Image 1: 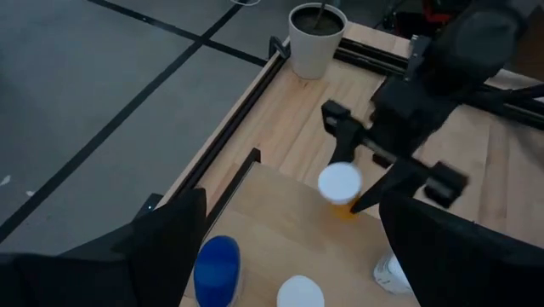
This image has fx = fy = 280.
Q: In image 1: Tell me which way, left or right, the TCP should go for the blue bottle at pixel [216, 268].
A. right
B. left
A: B
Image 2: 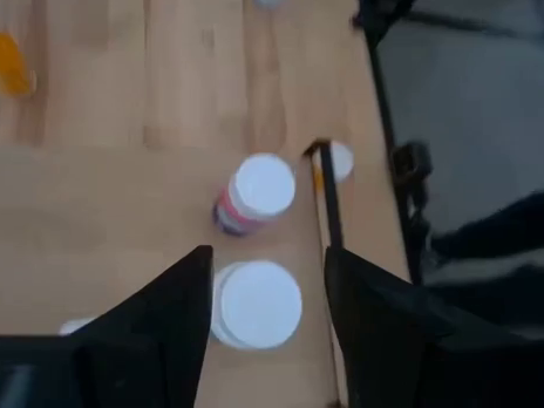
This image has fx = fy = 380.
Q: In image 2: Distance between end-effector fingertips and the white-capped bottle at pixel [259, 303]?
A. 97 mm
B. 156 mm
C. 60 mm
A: A
